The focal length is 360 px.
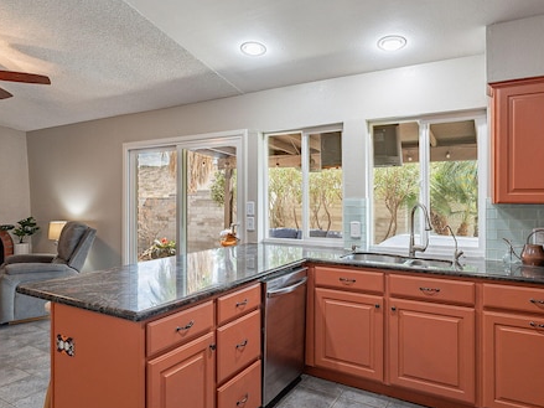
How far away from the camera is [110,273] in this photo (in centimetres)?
196

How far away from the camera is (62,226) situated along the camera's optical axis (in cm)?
479

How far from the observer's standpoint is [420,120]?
3026 millimetres

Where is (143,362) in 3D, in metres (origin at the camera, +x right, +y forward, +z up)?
(-0.48, 1.33, -0.59)

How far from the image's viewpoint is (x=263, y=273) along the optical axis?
82.5 inches

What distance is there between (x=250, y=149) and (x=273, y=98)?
1.78 ft

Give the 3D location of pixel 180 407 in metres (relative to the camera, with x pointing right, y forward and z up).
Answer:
(-0.39, 1.52, -0.85)

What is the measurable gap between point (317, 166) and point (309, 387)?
6.18ft

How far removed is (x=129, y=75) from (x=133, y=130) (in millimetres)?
1104

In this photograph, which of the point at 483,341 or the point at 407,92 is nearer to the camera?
the point at 483,341

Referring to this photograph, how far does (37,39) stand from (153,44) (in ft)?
3.15

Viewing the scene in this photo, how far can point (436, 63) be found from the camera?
284 cm

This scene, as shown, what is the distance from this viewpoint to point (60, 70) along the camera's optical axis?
11.1ft

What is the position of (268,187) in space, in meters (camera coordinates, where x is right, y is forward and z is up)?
(-0.05, 3.69, 0.17)

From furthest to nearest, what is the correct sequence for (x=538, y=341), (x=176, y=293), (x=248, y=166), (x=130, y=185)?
1. (x=130, y=185)
2. (x=248, y=166)
3. (x=538, y=341)
4. (x=176, y=293)

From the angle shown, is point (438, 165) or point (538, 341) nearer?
point (538, 341)

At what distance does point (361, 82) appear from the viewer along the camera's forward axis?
3133mm

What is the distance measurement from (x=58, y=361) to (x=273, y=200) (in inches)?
96.4

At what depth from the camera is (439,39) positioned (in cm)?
252

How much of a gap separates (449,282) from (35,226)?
551cm

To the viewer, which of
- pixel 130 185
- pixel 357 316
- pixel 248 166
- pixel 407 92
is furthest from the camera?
pixel 130 185

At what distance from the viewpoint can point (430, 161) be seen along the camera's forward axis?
3036mm
